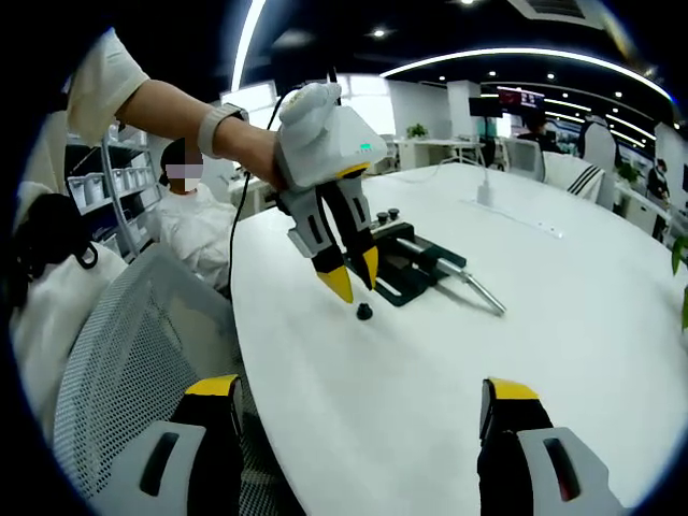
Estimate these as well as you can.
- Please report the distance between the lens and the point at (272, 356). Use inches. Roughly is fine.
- 9 in
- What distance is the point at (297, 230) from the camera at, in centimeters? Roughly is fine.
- 19 cm
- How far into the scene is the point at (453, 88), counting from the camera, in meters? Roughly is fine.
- 3.87 m
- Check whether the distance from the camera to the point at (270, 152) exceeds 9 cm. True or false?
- true
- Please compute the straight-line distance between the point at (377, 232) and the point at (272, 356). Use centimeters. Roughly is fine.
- 22 cm
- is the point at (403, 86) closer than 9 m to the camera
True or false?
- true
